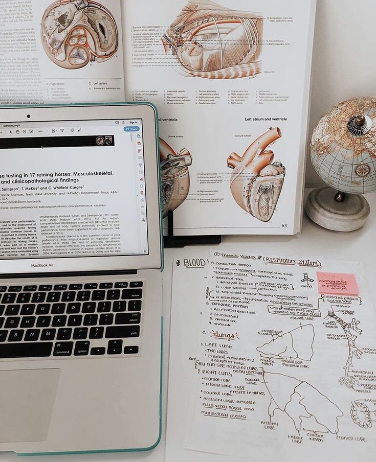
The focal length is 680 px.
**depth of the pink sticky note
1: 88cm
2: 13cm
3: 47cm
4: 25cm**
1

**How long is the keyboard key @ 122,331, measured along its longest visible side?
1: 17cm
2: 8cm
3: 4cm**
3

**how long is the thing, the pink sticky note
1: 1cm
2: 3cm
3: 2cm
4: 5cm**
4

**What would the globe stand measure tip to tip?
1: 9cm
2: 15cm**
1

